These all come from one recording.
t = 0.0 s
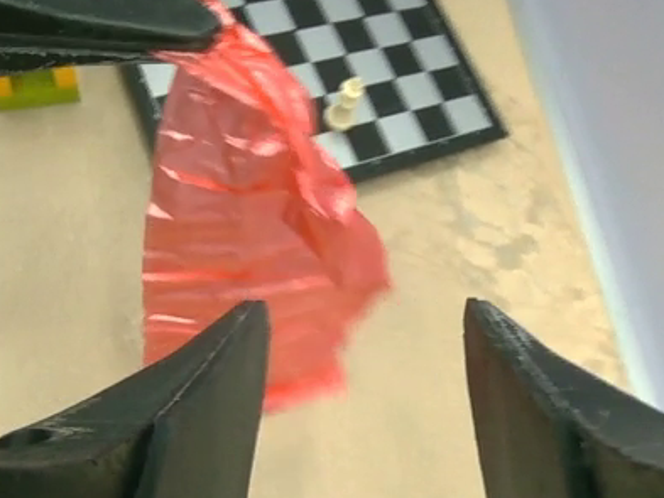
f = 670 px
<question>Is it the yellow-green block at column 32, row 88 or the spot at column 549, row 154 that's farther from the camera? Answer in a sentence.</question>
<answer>Between the yellow-green block at column 32, row 88 and the spot at column 549, row 154, the object deeper in the scene is the spot at column 549, row 154.</answer>
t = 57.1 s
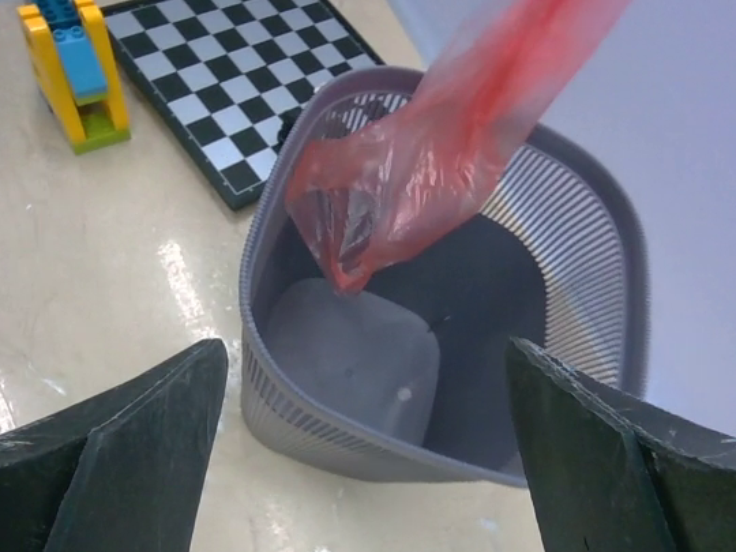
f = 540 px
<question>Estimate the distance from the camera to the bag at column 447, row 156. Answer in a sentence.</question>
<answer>The bag at column 447, row 156 lies at roughly 297 millimeters from the camera.</answer>
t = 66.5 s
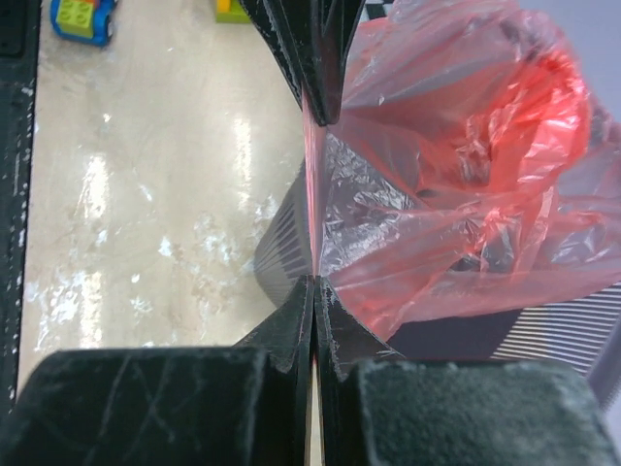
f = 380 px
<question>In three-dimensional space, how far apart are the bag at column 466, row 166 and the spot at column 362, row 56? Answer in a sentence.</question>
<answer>The bag at column 466, row 166 and the spot at column 362, row 56 are 93 millimeters apart.</answer>
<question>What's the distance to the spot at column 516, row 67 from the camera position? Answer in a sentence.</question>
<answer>Measured from the camera, the spot at column 516, row 67 is 250 millimeters away.</answer>
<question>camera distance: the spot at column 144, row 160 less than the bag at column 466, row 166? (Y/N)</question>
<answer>N.</answer>
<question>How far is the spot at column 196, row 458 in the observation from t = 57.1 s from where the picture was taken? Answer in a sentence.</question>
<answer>The distance between the lens and the spot at column 196, row 458 in the observation from t = 57.1 s is 123 millimeters.</answer>
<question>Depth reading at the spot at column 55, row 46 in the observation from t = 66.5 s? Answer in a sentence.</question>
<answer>Measured from the camera, the spot at column 55, row 46 in the observation from t = 66.5 s is 448 millimeters away.</answer>
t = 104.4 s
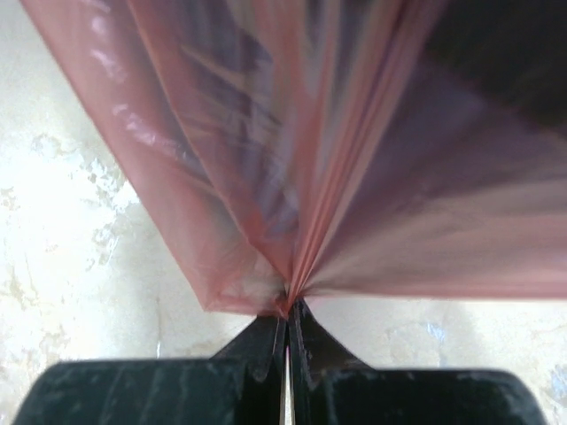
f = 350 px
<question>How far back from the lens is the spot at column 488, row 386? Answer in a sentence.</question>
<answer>The distance between the camera and the spot at column 488, row 386 comes out to 30 millimeters.</answer>
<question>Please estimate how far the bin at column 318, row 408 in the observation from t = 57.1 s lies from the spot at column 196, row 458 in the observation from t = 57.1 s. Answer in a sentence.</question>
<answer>The bin at column 318, row 408 in the observation from t = 57.1 s and the spot at column 196, row 458 in the observation from t = 57.1 s sit about 134 millimeters from each other.</answer>
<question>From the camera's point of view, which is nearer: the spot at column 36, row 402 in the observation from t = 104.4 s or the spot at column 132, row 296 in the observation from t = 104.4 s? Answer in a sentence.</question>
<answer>The nearer to the camera, of the spot at column 36, row 402 in the observation from t = 104.4 s and the spot at column 132, row 296 in the observation from t = 104.4 s, is the spot at column 36, row 402 in the observation from t = 104.4 s.</answer>
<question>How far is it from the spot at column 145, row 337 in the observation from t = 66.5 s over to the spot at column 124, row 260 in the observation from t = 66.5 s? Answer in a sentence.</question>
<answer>As the crow flies, the spot at column 145, row 337 in the observation from t = 66.5 s to the spot at column 124, row 260 in the observation from t = 66.5 s is 90 millimeters.</answer>
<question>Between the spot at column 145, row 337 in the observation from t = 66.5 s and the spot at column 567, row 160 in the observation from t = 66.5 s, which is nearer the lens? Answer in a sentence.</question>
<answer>Measured from the camera, the closer of the spot at column 567, row 160 in the observation from t = 66.5 s and the spot at column 145, row 337 in the observation from t = 66.5 s is the spot at column 567, row 160 in the observation from t = 66.5 s.</answer>
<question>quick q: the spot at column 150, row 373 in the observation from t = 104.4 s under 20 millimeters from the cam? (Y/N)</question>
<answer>N.</answer>
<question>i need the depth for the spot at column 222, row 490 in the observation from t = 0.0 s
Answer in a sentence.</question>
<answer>From where the picture was taken, the spot at column 222, row 490 in the observation from t = 0.0 s is about 109 millimeters away.</answer>
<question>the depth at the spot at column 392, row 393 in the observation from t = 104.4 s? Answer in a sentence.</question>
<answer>The spot at column 392, row 393 in the observation from t = 104.4 s lies at roughly 30 millimeters from the camera.</answer>
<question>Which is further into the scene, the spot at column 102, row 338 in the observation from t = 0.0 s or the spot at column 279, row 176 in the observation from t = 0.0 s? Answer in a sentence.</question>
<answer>Between the spot at column 102, row 338 in the observation from t = 0.0 s and the spot at column 279, row 176 in the observation from t = 0.0 s, the one lying at greater depth is the spot at column 102, row 338 in the observation from t = 0.0 s.</answer>
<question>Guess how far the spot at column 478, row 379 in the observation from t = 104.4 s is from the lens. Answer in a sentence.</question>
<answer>The estimated depth of the spot at column 478, row 379 in the observation from t = 104.4 s from the camera is 30 millimeters.</answer>
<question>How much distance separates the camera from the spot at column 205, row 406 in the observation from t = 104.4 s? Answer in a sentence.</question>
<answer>Along the camera's viewing axis, the spot at column 205, row 406 in the observation from t = 104.4 s is 29 millimeters out.</answer>
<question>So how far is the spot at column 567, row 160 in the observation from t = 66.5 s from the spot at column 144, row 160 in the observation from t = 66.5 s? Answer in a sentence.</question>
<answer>As the crow flies, the spot at column 567, row 160 in the observation from t = 66.5 s to the spot at column 144, row 160 in the observation from t = 66.5 s is 430 millimeters.</answer>
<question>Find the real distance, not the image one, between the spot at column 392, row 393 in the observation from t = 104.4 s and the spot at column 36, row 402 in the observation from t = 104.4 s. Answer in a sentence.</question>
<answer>Measured in 3D, the distance from the spot at column 392, row 393 in the observation from t = 104.4 s to the spot at column 36, row 402 in the observation from t = 104.4 s is 30 millimeters.</answer>
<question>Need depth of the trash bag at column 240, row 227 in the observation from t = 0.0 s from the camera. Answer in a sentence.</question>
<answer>The camera is separated from the trash bag at column 240, row 227 in the observation from t = 0.0 s by 240 millimeters.</answer>
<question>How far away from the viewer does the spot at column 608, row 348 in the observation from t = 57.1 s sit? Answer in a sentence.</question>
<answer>The spot at column 608, row 348 in the observation from t = 57.1 s appears at a camera distance of 366 millimeters.</answer>
